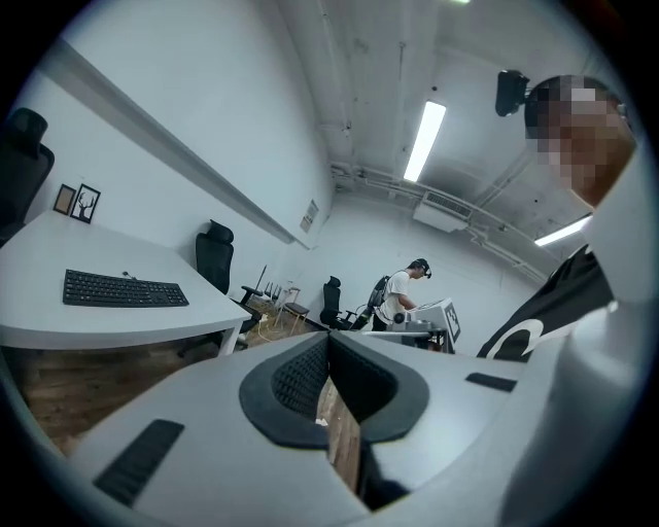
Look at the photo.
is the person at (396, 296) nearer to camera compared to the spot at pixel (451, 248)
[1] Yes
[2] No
1
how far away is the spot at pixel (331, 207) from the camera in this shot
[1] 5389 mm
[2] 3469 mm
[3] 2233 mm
2
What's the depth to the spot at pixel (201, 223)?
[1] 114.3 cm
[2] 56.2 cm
1
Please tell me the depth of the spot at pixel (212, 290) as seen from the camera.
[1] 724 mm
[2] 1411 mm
1
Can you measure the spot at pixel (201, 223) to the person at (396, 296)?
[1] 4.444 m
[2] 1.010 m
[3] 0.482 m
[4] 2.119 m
4
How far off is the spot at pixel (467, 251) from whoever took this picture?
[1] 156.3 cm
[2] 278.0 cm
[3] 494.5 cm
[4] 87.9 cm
2
